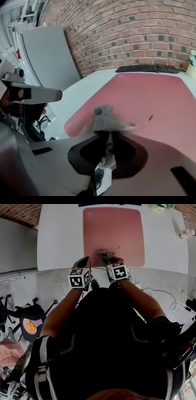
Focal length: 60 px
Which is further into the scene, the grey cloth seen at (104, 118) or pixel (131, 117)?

Pixel (131, 117).

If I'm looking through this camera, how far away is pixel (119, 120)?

~14.2 centimeters.

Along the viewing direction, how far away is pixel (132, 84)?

~24.4 centimeters.

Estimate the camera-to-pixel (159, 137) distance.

~7.4 centimeters.

